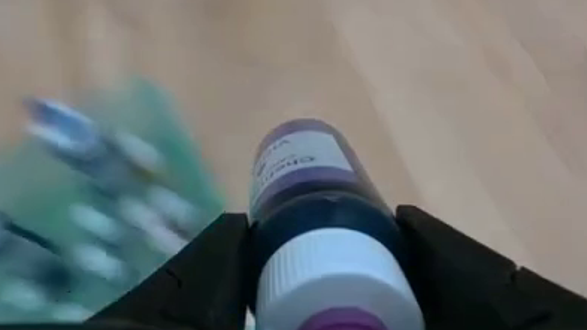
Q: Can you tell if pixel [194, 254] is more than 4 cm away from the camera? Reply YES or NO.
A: YES.
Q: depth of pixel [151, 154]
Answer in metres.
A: It's 0.398 m away.
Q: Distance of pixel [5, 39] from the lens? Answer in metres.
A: Looks like 0.467 m.
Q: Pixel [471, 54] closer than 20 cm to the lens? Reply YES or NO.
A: NO.
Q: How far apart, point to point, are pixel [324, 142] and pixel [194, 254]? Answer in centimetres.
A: I get 5.8 cm.
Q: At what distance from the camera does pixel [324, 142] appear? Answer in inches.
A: 5.0 in.
